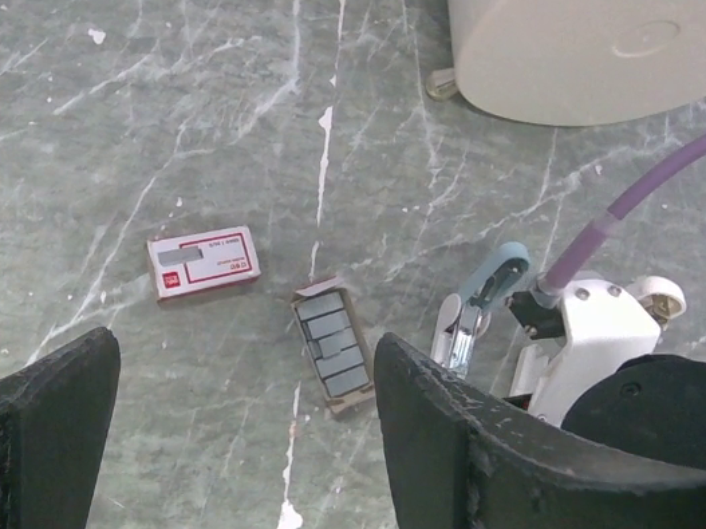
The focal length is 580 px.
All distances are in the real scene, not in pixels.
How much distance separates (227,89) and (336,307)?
0.594ft

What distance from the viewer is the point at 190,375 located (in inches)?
14.08

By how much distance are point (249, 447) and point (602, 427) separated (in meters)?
0.231

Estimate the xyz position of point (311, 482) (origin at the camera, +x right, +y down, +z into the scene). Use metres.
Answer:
(-0.028, 0.142, 0.372)

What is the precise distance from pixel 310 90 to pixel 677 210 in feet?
1.210

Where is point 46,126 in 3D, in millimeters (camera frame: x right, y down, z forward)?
(-203, -92, 360)

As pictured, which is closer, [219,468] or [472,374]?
[219,468]

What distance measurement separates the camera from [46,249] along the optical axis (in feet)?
1.114

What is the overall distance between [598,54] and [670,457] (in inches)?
12.86

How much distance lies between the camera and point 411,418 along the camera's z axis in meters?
0.113

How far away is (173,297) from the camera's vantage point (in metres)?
0.354

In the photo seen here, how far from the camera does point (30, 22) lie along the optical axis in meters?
0.374

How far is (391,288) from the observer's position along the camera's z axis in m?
0.436

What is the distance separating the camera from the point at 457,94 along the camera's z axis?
51.4 centimetres

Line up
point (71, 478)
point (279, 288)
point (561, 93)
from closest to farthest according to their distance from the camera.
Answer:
point (71, 478) → point (279, 288) → point (561, 93)

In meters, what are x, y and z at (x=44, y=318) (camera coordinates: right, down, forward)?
(-0.188, 0.033, 0.329)

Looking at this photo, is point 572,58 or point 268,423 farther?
point 572,58

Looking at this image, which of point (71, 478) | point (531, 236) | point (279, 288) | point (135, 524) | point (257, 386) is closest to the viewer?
point (71, 478)

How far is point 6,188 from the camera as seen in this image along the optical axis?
33.9 cm

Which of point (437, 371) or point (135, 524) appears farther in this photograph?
point (135, 524)

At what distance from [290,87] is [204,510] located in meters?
0.309

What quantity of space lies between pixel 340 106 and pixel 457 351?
20.7 cm

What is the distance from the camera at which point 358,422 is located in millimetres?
397
